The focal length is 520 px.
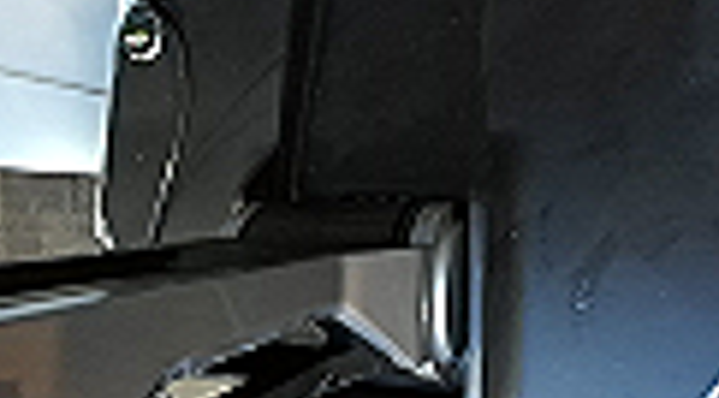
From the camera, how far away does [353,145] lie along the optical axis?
49.3cm

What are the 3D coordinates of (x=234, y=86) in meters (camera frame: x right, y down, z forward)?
(-0.125, -0.113, 0.528)

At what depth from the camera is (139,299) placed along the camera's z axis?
145 mm

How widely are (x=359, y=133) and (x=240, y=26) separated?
0.558ft

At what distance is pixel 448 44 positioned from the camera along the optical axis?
47.8 cm

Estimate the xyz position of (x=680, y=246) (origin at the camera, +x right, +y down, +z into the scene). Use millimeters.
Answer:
(220, 33, 349)

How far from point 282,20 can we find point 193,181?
183mm

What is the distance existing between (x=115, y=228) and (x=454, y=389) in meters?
0.396

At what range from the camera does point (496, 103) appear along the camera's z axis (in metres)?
0.416

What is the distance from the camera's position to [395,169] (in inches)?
18.55

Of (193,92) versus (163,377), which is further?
(193,92)

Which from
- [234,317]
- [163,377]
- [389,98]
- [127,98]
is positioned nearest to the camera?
[163,377]

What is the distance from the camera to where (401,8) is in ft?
1.665

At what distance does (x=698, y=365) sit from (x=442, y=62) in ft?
1.023

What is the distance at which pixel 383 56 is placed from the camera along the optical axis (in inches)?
19.80

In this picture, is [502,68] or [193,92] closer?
[502,68]

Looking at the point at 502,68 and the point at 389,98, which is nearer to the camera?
the point at 502,68

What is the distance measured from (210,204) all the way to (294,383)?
315mm

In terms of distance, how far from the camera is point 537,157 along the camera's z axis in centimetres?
39.6

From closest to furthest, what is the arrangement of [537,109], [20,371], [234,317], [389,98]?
1. [20,371]
2. [234,317]
3. [537,109]
4. [389,98]

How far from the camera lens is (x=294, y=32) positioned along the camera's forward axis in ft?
1.697

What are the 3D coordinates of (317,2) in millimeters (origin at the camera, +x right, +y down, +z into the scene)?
(-42, -200, 541)

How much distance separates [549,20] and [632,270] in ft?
0.657
